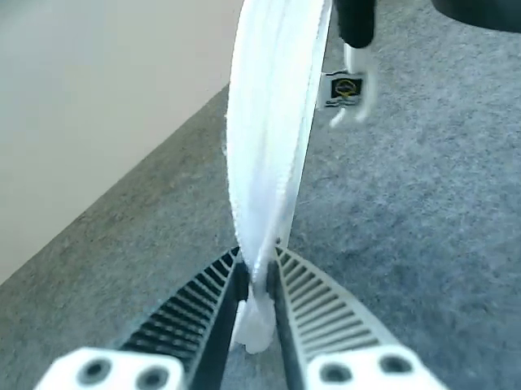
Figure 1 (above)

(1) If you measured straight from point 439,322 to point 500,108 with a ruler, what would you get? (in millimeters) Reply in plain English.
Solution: Measured in 3D, the distance from point 439,322 to point 500,108 is 187mm.
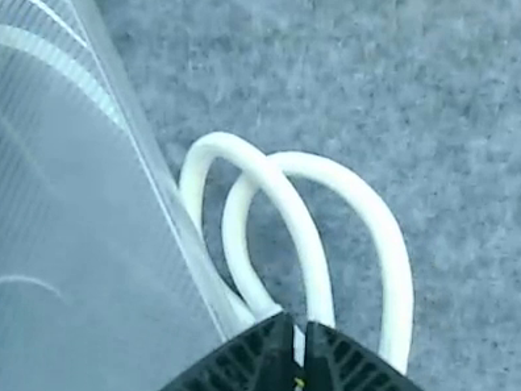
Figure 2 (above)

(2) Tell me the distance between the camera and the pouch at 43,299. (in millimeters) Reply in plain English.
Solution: Relative to the camera, the pouch at 43,299 sits at a depth of 141mm.
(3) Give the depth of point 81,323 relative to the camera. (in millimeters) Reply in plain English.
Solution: Point 81,323 sits 138mm from the camera.
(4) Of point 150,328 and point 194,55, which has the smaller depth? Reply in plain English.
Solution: Looking at point 150,328 and point 194,55, what sits nearer the lens is point 150,328.
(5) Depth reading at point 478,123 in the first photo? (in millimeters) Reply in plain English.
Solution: Point 478,123 in the first photo is at a depth of 297mm.
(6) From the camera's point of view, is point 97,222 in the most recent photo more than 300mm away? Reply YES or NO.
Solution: NO
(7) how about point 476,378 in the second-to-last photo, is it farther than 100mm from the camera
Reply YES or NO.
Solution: YES
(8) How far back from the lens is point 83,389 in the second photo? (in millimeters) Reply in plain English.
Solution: The camera sees point 83,389 in the second photo at a depth of 134mm.
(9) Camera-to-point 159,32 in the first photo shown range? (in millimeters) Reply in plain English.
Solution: Along the camera's viewing axis, point 159,32 in the first photo shown is 434mm out.
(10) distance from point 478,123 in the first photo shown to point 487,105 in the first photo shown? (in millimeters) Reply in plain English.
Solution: The distance of point 478,123 in the first photo shown from point 487,105 in the first photo shown is about 23mm.
